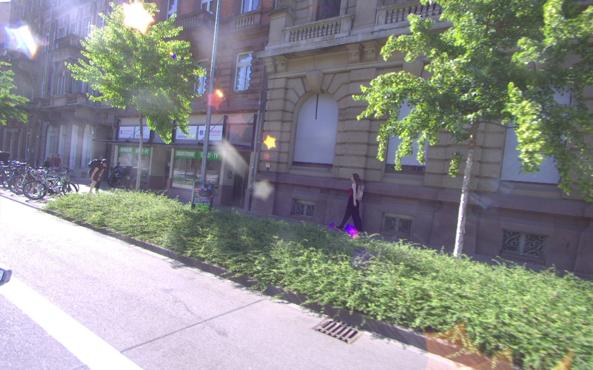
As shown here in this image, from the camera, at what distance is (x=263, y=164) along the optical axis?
12855 mm

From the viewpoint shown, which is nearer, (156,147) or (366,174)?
(366,174)

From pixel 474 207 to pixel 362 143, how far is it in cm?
394

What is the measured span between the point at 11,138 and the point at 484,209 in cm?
4167

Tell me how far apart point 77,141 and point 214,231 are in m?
22.0

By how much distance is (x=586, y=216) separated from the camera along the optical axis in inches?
290

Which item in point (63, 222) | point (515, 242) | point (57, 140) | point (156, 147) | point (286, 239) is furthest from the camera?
point (57, 140)

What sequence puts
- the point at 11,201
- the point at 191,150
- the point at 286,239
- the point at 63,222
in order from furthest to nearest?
1. the point at 191,150
2. the point at 11,201
3. the point at 63,222
4. the point at 286,239

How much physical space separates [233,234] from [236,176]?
29.8ft

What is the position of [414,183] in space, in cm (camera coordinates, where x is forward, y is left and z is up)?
(983, -376, 29)

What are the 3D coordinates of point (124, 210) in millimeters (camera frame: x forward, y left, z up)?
(7774, 4435, -413)

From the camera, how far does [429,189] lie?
952 centimetres

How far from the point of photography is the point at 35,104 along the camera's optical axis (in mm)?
26897

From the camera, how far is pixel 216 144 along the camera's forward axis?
14.5m

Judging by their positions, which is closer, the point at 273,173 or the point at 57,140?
the point at 273,173

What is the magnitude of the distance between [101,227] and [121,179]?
11.1 m

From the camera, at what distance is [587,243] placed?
7.34m

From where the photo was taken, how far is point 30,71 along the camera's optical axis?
87.9 feet

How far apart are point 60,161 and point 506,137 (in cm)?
2485

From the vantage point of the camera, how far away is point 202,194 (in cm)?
933

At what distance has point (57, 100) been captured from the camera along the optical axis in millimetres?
21899

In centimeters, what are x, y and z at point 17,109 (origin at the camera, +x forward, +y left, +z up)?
(2626, 2420, 695)

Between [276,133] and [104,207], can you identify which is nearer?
[104,207]
